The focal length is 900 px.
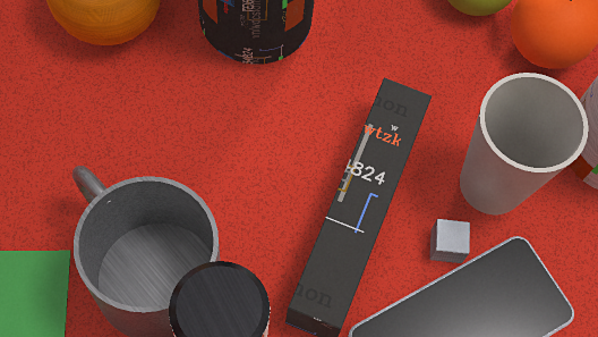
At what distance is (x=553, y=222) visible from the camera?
25.27 inches

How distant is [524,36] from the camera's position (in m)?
0.657

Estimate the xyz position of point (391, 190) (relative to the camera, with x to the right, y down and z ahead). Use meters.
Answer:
(0.062, 0.014, 0.598)

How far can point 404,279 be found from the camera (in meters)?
0.619

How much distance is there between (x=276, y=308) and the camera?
0.606m

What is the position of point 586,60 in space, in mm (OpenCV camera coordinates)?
(224, -84, 698)

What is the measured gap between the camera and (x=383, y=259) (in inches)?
24.56

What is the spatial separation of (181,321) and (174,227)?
16.3cm

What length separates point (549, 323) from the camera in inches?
23.76

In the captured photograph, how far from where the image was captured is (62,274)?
60.5cm

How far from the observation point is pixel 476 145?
0.576m
